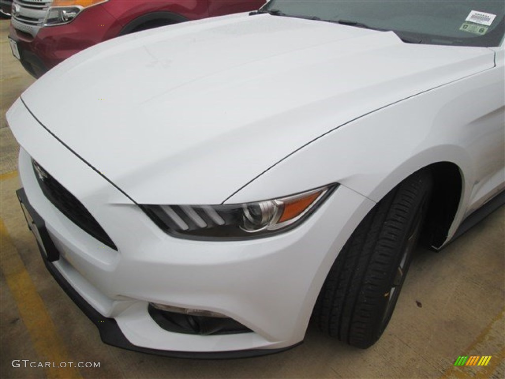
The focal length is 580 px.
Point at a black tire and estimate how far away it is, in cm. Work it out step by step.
Position in the image: (374, 266)
Endpoints: (337, 337), (423, 170)
Span in pixels = √((423 − 337)² + (337 − 170)²) = 188 px
Real span ≈ 62.8 cm
Distance from the camera = focal length × real span / span in pixels = 580 × 62.8 / 188 = 193.7 cm
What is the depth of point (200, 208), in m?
1.699
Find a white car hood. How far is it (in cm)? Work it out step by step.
Position in the image: (227, 99)
Endpoints: (46, 127), (491, 53)
Span in pixels = √((491 − 46)² + (127 − 53)²) = 451 px
Real span ≈ 154.9 cm
Distance from the camera = focal length × real span / span in pixels = 580 × 154.9 / 451 = 199.2 cm
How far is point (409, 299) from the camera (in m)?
2.441
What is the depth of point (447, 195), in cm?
228.0
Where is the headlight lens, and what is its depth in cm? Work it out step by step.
Position in the image: (236, 216)
Endpoints: (158, 224), (335, 187)
Span in pixels = √((335 − 158)² + (224 − 187)²) = 181 px
Real span ≈ 52.7 cm
Distance from the camera = focal length × real span / span in pixels = 580 × 52.7 / 181 = 168.9 cm
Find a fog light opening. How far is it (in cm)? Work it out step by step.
Position in the image: (194, 321)
Endpoints: (149, 314), (251, 331)
Span in pixels = √((251 − 149)² + (331 − 314)²) = 103 px
Real span ≈ 32.2 cm
Distance from the camera = focal length × real span / span in pixels = 580 × 32.2 / 103 = 181.3 cm
